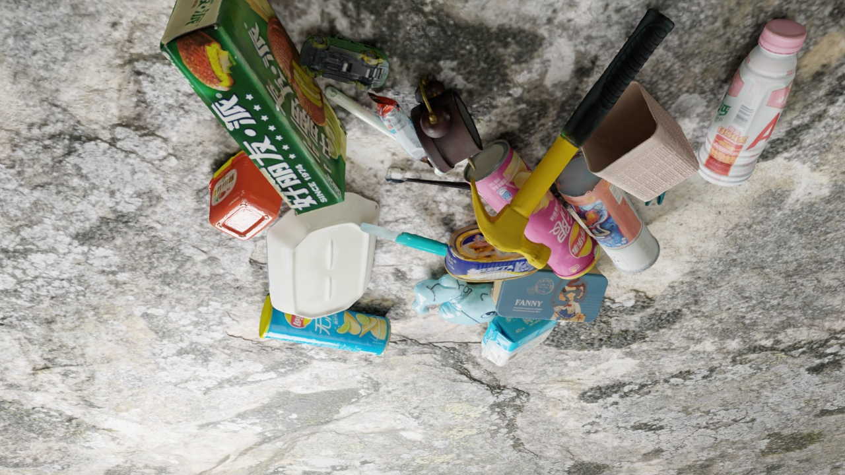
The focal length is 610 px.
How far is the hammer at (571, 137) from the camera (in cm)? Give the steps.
Edges: (653, 8), (522, 255)
True span across the view ~ 30.7 cm
Apparent span = sqrt((653 - 522)**2 + (255 - 8)**2) = 280 px
Depth = focal length * true span / apparent span = 610 * 30.7 / 280 = 66.9 cm
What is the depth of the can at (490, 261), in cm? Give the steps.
Edges: (456, 230), (524, 276)
True span across the view ~ 11.7 cm
Apparent span = sqrt((524 - 456)**2 + (276 - 230)**2) = 82 px
Depth = focal length * true span / apparent span = 610 * 11.7 / 82 = 87.0 cm
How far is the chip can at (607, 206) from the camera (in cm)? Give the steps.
Edges: (567, 164), (652, 265)
True span across the view ~ 18.0 cm
Apparent span = sqrt((652 - 567)**2 + (265 - 164)**2) = 132 px
Depth = focal length * true span / apparent span = 610 * 18.0 / 132 = 83.2 cm
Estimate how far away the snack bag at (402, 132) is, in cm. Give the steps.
Edges: (374, 93), (427, 163)
True span across the view ~ 9.9 cm
Apparent span = sqrt((427 - 374)**2 + (163 - 93)**2) = 88 px
Depth = focal length * true span / apparent span = 610 * 9.9 / 88 = 68.6 cm
